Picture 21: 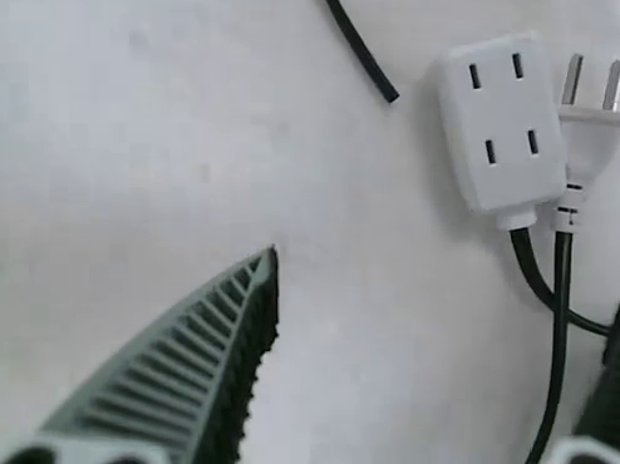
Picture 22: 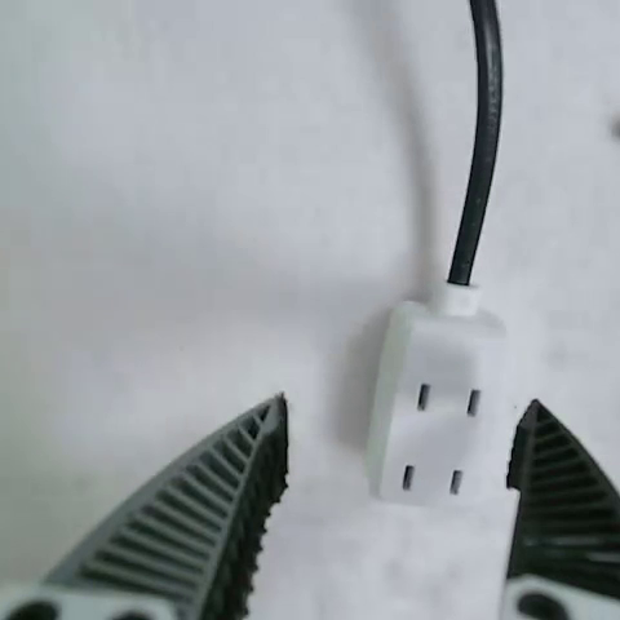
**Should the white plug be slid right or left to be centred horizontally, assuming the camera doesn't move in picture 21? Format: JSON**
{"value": "left"}

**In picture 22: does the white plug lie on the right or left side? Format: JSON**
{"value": "right"}

